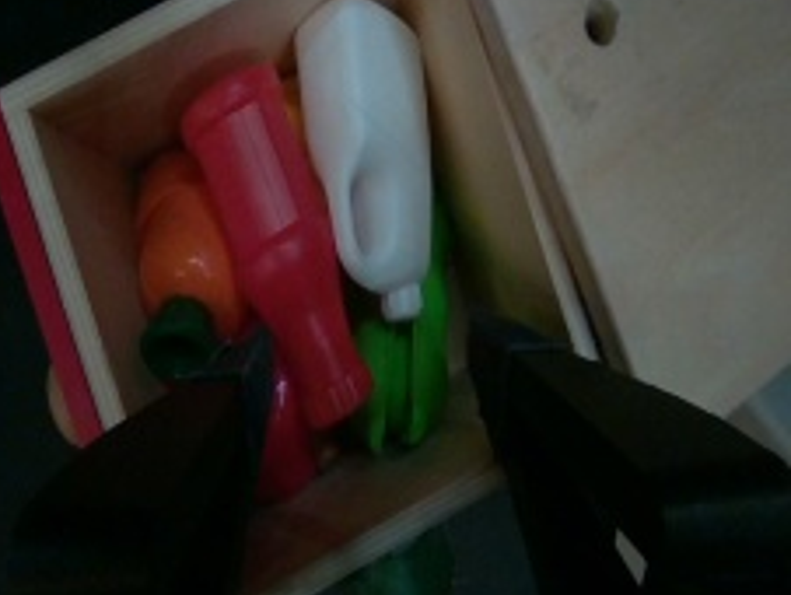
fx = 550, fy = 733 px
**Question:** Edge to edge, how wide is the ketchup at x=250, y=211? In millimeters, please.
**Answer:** Approximately 27 millimeters.

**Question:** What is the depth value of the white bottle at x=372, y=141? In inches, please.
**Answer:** 5.9 inches, roughly.

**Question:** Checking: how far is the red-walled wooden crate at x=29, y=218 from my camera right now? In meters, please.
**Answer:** It's 0.126 meters away.

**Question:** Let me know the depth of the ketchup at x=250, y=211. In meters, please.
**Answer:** 0.144 meters.

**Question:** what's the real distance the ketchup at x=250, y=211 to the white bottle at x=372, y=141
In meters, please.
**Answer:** About 0.036 meters apart.

